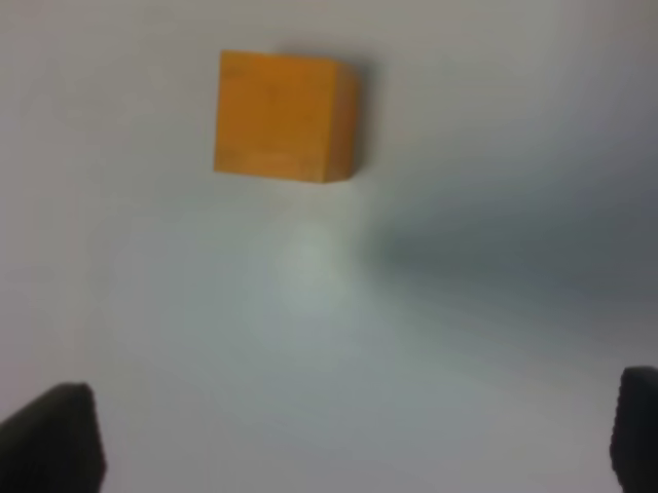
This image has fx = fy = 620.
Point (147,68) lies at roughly 10in from the camera.
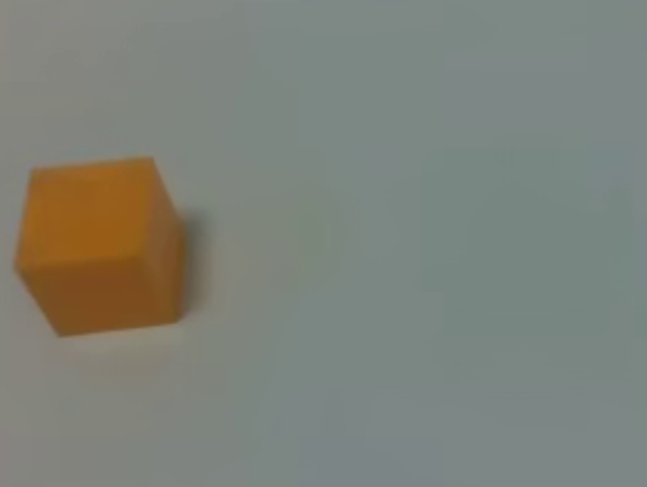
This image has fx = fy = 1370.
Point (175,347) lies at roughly 17in from the camera.
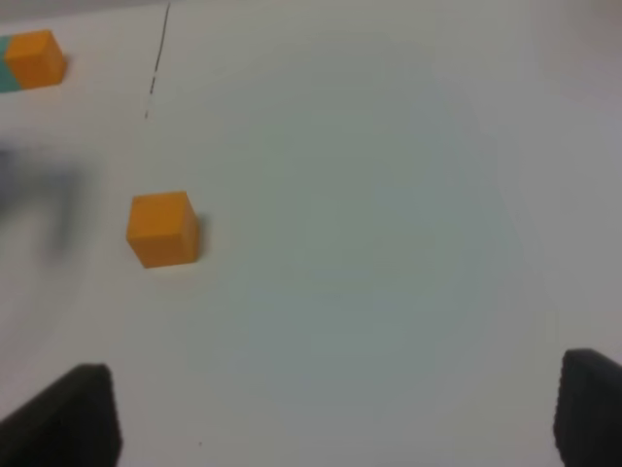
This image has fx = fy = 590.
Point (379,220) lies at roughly 17in from the camera.
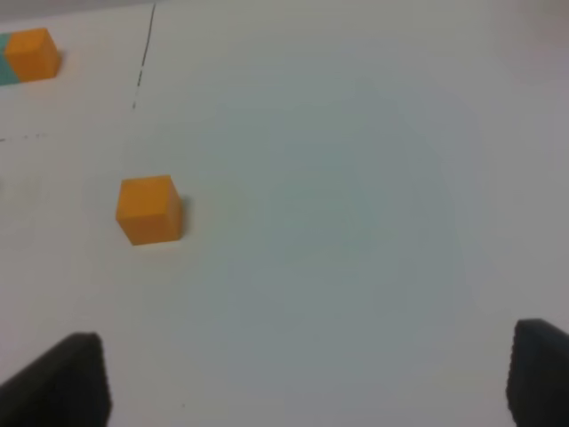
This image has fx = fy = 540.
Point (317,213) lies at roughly 17in from the camera.
